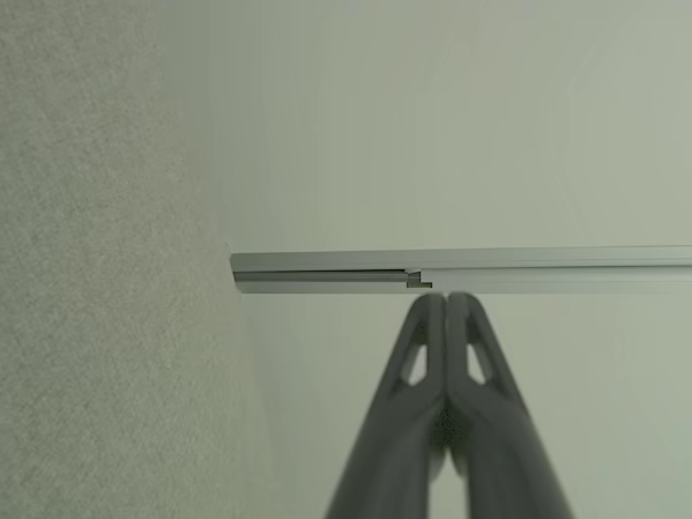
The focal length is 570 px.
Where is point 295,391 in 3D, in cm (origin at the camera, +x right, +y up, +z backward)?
(-7.4, -19.9, -87.9)

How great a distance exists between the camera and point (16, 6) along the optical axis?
0.241 meters

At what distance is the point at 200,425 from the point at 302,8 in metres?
0.472

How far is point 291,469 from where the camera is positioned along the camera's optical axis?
36.99 inches

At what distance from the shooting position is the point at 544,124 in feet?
2.106

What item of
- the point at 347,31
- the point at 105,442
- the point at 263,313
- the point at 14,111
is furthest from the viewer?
the point at 263,313

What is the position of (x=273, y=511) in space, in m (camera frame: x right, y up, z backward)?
(-0.060, -0.212, -0.490)

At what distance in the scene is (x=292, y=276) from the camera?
2.616 feet

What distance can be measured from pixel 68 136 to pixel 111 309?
0.079 meters

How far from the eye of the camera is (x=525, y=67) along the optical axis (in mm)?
623

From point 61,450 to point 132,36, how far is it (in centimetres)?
20.6

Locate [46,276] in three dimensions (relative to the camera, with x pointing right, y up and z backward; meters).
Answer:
(-0.117, -0.007, -0.250)

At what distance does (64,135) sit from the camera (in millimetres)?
265

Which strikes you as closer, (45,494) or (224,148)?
(45,494)

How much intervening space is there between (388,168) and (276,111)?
0.146m

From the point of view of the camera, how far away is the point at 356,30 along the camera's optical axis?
646 millimetres

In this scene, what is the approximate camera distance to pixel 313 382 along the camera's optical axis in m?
0.865

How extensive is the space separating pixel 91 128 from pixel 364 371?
614 mm

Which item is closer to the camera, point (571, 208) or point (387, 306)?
point (571, 208)

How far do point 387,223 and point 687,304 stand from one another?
426 millimetres

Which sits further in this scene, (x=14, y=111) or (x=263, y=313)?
(x=263, y=313)

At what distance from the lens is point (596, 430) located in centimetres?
81.7

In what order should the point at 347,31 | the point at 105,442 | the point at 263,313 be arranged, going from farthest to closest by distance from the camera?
1. the point at 263,313
2. the point at 347,31
3. the point at 105,442
